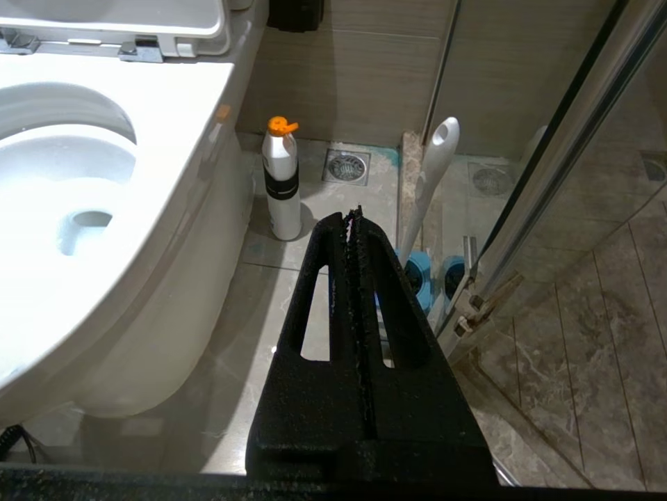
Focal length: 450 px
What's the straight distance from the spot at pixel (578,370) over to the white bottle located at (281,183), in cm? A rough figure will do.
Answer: 56 cm.
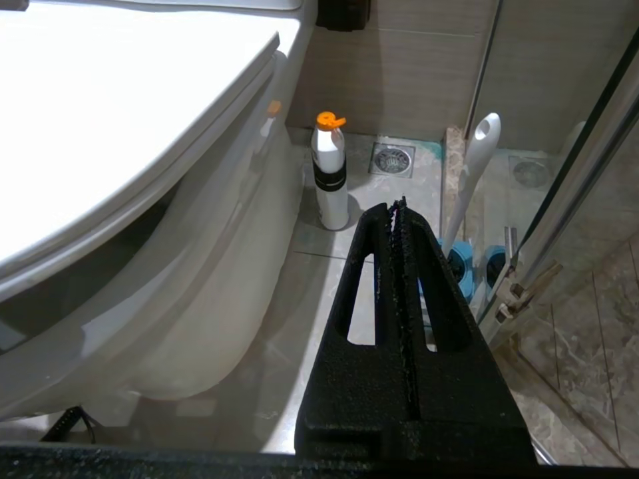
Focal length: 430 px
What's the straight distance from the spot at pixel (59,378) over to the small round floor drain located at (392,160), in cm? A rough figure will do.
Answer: 77 cm.
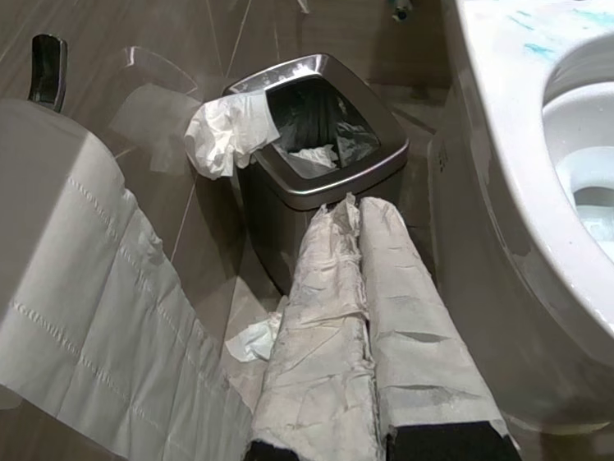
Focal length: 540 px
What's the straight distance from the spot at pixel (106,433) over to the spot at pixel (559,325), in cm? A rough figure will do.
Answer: 36 cm.
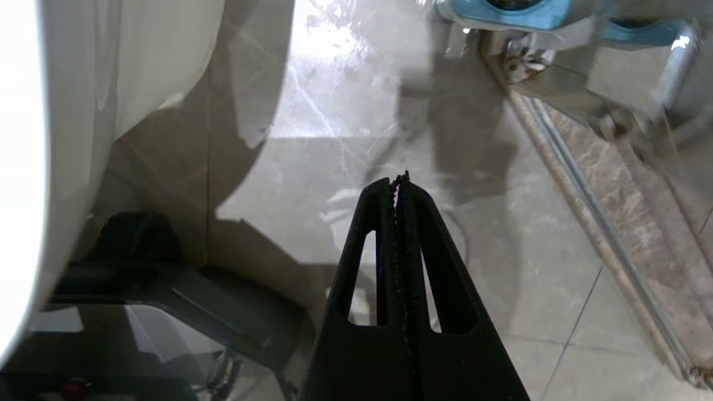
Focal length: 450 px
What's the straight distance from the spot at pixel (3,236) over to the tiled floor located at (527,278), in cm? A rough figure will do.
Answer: 63 cm.
